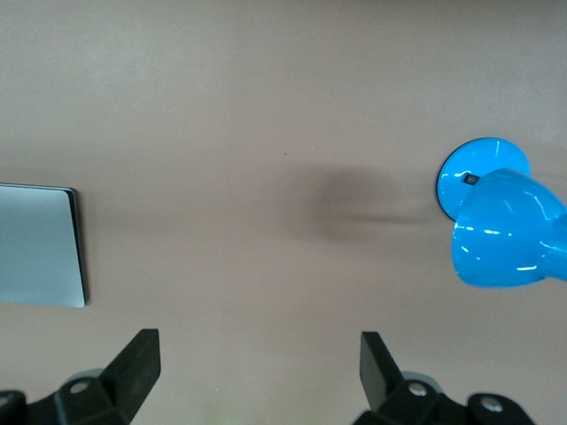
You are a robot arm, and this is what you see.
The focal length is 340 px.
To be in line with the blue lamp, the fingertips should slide 8 inches right.
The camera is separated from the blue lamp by 12 inches.
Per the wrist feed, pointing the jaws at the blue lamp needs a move up.
